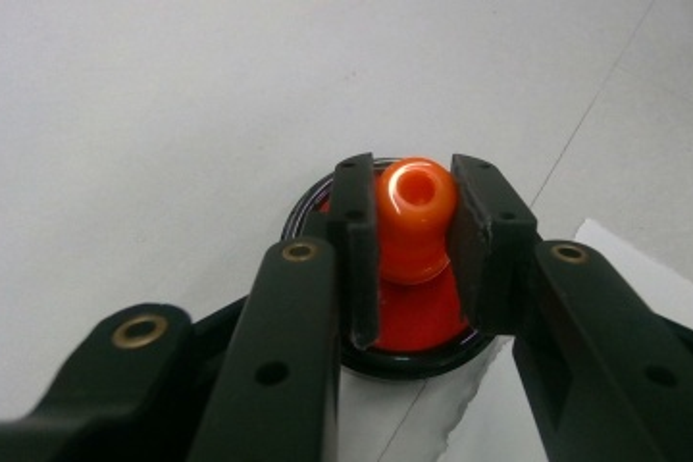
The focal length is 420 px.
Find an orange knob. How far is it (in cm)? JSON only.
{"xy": [414, 185], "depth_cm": 10.4}
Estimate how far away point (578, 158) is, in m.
0.159
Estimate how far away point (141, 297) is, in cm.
12.0
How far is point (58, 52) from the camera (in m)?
0.159
